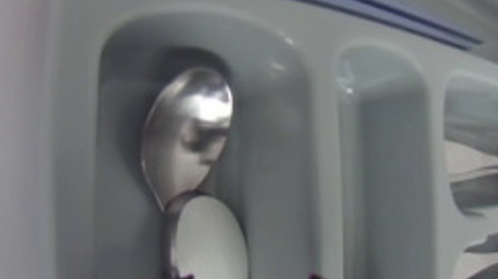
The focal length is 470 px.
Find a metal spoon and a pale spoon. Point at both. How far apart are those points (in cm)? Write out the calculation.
Metal spoon: at (188, 127), depth ≈ 13.0 cm
Pale spoon: at (211, 259), depth ≈ 13.3 cm
Difference in the image plane ≈ 3.9 cm
Depth difference = 13.3 − 13.0 = 0.3 cm
Total distance = √(difference in the image plane² + depth difference²) = √(3.9² + 0.3²) = 3.9 cm
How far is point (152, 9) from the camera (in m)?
0.104
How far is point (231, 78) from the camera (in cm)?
13.7
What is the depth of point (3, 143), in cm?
11.4
